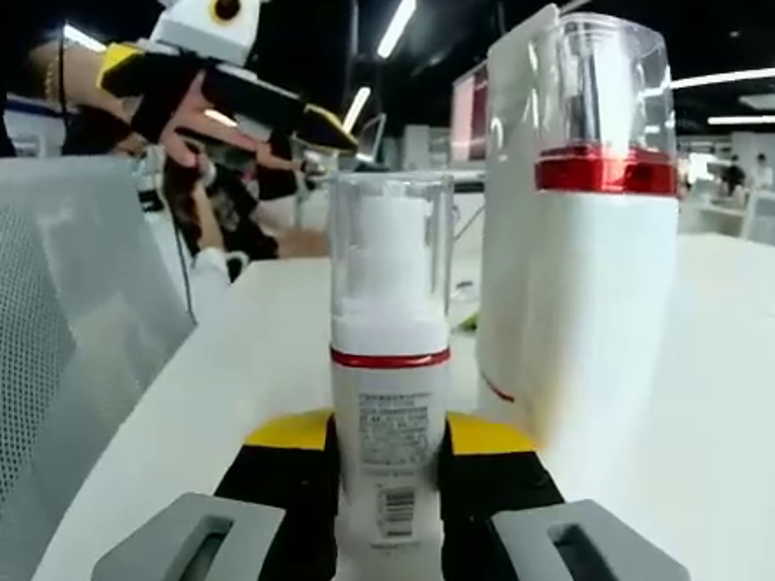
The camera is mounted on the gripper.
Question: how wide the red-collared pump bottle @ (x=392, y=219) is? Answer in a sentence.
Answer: I'd say 2.7cm.

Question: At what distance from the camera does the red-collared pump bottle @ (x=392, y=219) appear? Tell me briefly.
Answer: 7.9cm or so.

